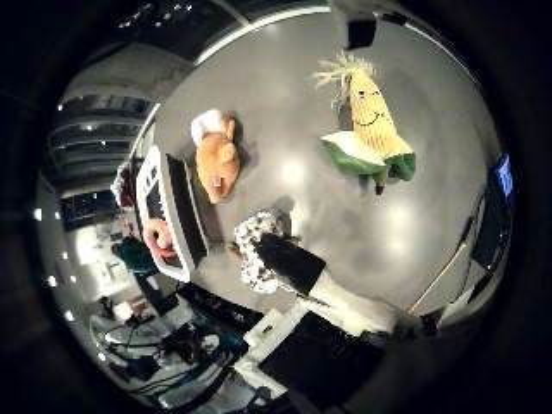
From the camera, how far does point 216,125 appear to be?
0.232 meters

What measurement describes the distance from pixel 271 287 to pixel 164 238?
42.8 centimetres

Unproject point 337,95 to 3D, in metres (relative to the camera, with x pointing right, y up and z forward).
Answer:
(0.120, 0.206, 0.183)

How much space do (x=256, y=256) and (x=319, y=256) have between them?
12.6cm

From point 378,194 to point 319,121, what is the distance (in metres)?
0.162

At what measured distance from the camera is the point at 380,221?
0.186 m

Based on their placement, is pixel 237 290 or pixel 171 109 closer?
pixel 237 290

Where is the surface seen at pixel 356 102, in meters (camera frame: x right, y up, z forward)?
(0.121, 0.150, 0.137)

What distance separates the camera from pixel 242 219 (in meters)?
0.307

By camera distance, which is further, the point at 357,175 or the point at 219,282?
the point at 219,282

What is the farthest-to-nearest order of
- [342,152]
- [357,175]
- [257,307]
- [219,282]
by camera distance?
[219,282], [257,307], [357,175], [342,152]

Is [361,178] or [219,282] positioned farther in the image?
[219,282]

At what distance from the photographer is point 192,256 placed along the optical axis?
0.282m

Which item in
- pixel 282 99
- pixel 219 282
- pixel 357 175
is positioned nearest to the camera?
pixel 357 175

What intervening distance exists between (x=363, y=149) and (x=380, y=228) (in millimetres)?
141

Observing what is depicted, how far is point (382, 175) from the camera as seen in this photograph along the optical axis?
0.475ft

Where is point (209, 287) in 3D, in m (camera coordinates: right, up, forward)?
(-0.258, -0.335, 0.432)

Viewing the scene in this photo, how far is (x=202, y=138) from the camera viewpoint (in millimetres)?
229

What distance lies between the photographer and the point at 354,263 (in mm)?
212

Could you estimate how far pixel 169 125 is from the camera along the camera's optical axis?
420mm

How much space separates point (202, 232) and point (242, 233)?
0.225m

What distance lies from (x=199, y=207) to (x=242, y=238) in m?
0.249

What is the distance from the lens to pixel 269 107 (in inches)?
9.46
